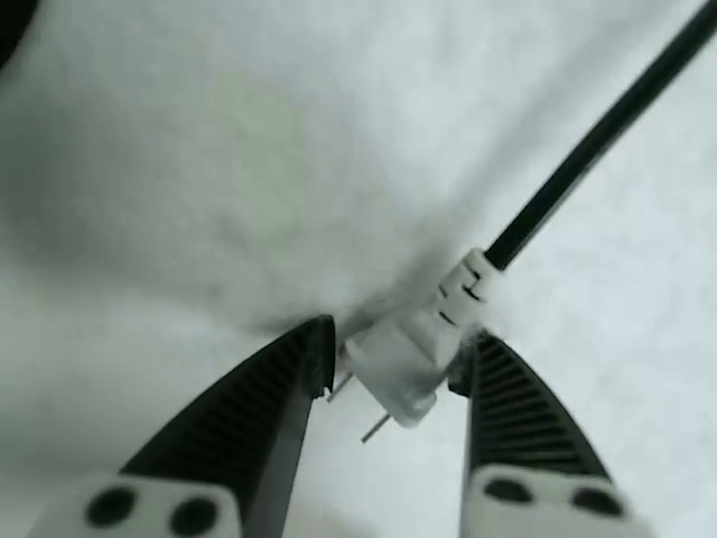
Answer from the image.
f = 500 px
Comparing the spot at pixel (458,444) with the spot at pixel (398,343), the nearer to the camera is the spot at pixel (398,343).
In camera coordinates, the spot at pixel (59,438) has a depth of 0.139 meters.
Between the white two-prong plug @ (403,361) and the spot at pixel (593,485), the more distant from the lens is the white two-prong plug @ (403,361).
A string stretched from the spot at pixel (593,485) to the white two-prong plug @ (403,361) would measure 0.045 meters.
